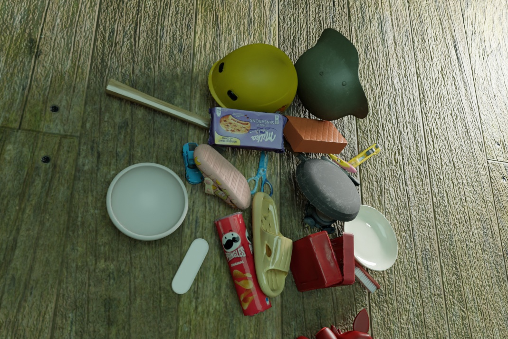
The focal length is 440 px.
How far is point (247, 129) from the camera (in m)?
1.050
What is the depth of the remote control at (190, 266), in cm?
100.5
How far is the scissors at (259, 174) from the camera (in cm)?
114.5
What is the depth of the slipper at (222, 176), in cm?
106.1
